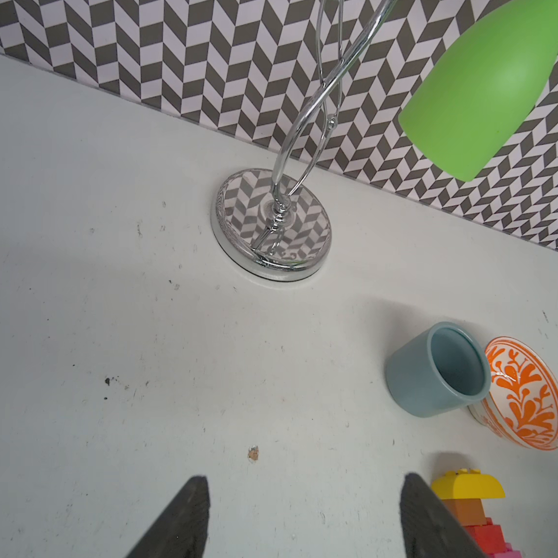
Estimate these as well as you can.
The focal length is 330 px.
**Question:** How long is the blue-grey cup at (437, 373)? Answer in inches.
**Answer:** around 3.9 in

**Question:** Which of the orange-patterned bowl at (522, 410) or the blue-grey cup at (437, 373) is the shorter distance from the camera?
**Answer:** The blue-grey cup, I think.

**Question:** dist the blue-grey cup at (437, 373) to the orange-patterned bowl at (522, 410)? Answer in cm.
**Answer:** Somewhere around 17.5 cm.

